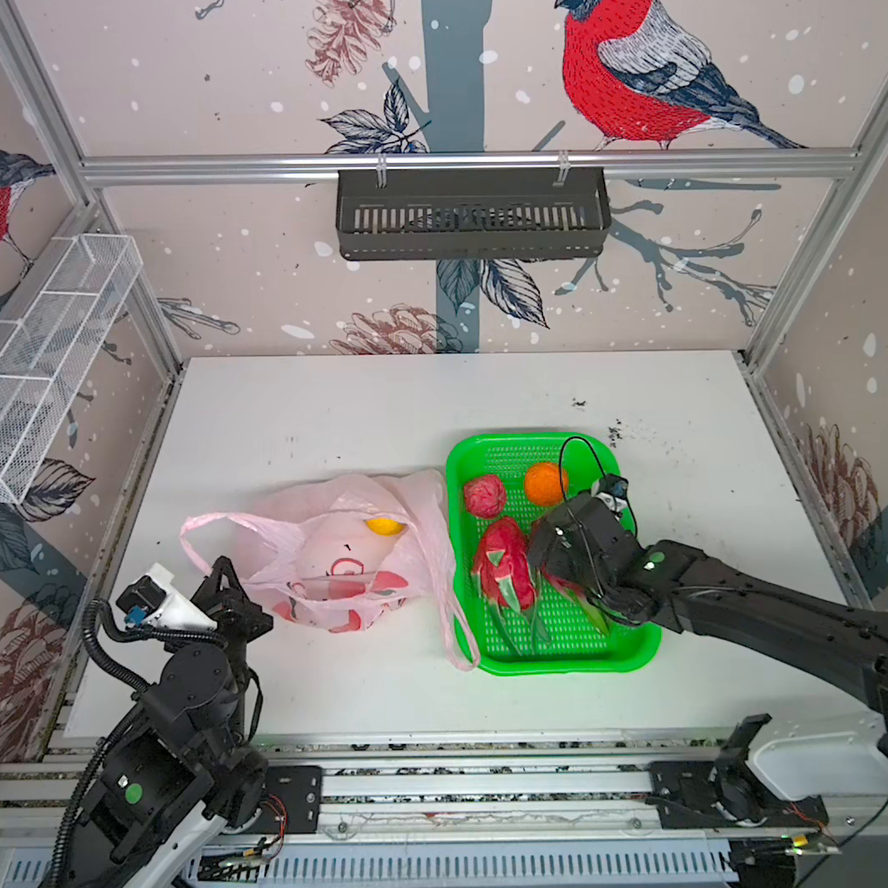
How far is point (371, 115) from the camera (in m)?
0.939
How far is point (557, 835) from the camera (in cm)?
72.2
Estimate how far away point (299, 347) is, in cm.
127.1
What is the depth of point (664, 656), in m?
0.784
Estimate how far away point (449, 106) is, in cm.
93.5
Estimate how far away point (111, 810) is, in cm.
52.6
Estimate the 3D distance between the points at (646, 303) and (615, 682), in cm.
71.6
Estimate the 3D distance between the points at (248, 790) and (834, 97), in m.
1.208
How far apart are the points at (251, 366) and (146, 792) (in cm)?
84.6
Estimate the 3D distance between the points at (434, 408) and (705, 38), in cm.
72.1
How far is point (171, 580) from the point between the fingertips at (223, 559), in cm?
10.4
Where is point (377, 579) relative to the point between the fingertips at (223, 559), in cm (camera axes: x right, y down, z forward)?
17.0, 5.8, 12.9
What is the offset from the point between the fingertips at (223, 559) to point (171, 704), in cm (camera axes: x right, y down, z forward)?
2.9, 7.0, -21.4
